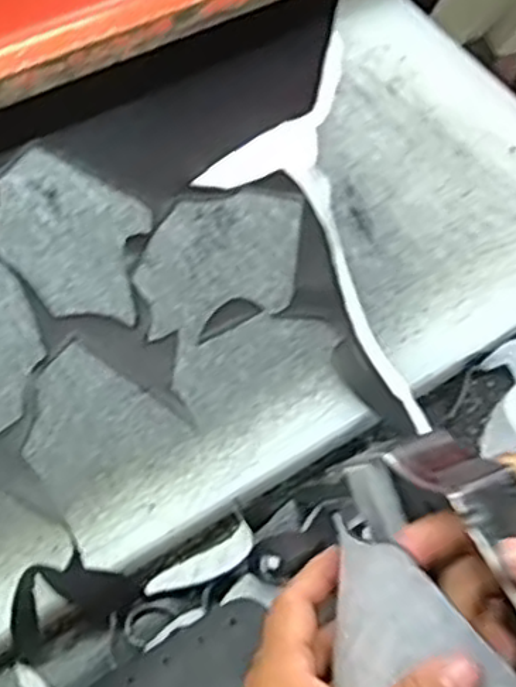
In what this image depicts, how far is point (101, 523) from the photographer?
1.511 ft

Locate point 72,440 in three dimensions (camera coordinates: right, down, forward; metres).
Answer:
(-0.106, 0.056, 0.486)

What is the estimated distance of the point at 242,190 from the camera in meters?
0.61

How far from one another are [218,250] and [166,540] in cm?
20.4

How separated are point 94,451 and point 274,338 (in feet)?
0.45

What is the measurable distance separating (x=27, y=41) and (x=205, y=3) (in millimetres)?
131

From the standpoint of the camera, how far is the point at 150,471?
48.4cm

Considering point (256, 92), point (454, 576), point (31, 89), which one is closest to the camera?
point (454, 576)

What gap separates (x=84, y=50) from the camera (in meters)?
0.57

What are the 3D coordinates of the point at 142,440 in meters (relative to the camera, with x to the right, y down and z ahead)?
(-0.067, 0.057, 0.493)

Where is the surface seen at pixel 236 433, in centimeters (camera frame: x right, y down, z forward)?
(-1.3, 5.4, 50.6)

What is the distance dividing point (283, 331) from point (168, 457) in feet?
0.38

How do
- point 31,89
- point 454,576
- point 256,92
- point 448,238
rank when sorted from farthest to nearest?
point 256,92
point 448,238
point 31,89
point 454,576

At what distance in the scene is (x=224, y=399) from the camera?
517mm

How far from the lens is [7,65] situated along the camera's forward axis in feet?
1.77

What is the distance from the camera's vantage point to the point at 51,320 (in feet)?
1.72

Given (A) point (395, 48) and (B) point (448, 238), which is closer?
(B) point (448, 238)

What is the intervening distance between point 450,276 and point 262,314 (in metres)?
0.14

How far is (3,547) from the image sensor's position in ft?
1.46

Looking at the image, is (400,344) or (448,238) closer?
(400,344)

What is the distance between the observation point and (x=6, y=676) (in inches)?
17.26

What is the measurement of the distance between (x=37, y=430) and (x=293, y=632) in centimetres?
19.8

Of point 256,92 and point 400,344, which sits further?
point 256,92
